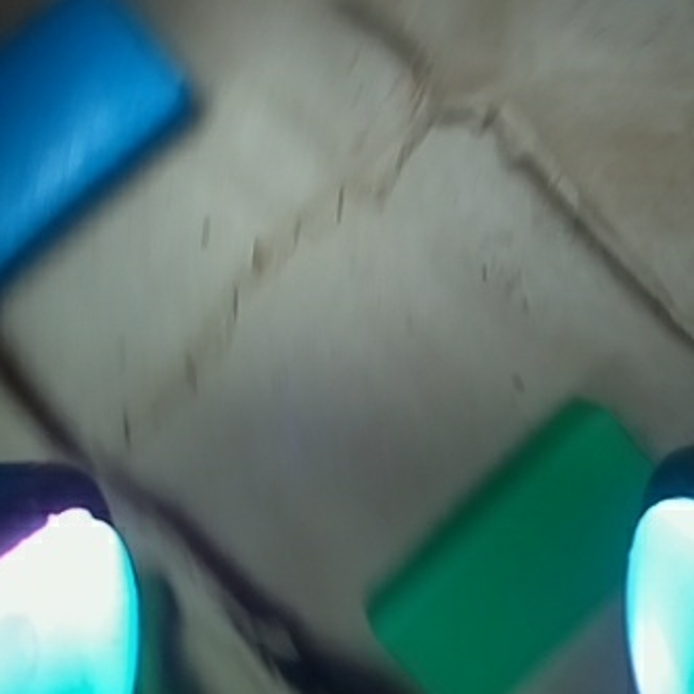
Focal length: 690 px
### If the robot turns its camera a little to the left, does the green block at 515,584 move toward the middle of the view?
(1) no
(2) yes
(1)

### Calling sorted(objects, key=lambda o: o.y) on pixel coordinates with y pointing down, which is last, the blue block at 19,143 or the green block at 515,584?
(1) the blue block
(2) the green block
(2)

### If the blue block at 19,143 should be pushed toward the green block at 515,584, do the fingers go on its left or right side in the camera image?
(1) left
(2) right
(1)

